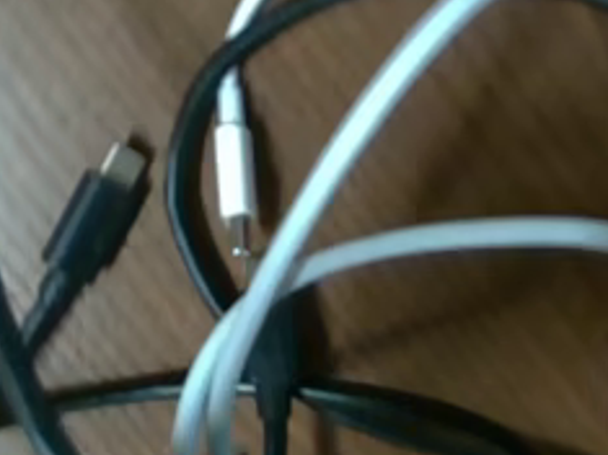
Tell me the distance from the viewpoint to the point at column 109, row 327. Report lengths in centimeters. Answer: 16.7
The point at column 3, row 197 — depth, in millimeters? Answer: 159
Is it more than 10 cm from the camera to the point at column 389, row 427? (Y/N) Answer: Y
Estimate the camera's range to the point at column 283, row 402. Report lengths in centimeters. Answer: 17.0
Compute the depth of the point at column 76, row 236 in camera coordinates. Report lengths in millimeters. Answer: 161
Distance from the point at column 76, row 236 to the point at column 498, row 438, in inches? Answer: 3.8
